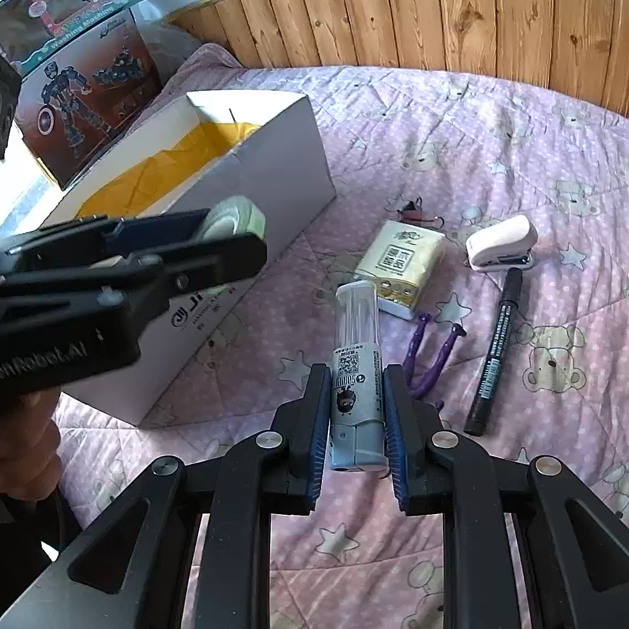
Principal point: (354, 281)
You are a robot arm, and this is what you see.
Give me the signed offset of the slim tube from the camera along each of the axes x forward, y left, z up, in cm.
[12.2, 0.0, -2.5]
